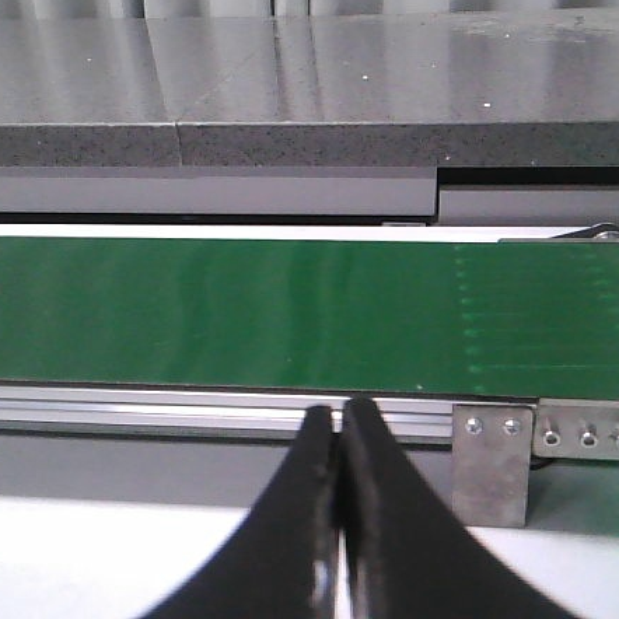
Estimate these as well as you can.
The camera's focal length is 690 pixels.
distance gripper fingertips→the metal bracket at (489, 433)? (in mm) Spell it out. One hundred ninety-two millimetres.
